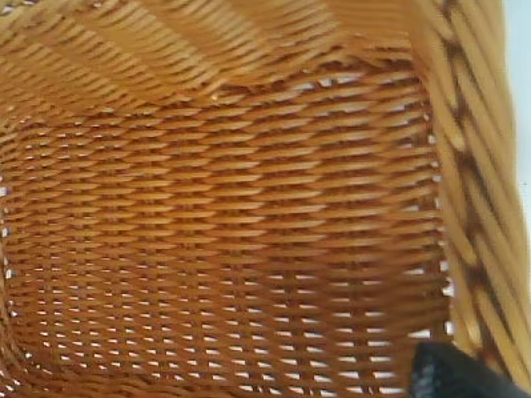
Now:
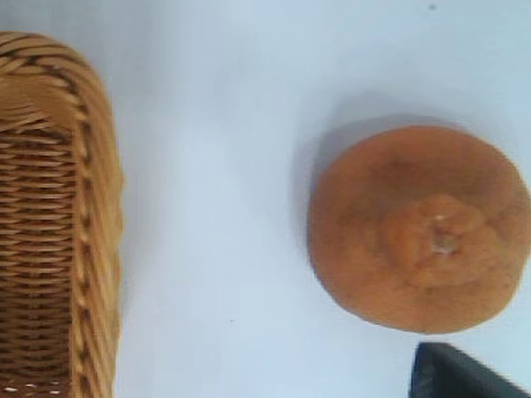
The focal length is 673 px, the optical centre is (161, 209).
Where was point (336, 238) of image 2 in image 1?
out of view
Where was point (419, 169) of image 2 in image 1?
out of view
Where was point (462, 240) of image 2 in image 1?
out of view
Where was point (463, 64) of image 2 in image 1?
out of view
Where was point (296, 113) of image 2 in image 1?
out of view
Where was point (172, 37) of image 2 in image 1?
out of view
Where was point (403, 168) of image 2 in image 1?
out of view
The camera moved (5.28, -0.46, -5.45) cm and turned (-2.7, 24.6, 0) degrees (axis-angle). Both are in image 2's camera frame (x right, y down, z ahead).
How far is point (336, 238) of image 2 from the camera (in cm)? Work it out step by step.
Same point in image 1: out of view, so can't triangulate
Depth ≈ 26.4 cm
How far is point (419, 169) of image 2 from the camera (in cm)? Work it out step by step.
Same point in image 1: out of view, so can't triangulate
Depth ≈ 25.3 cm
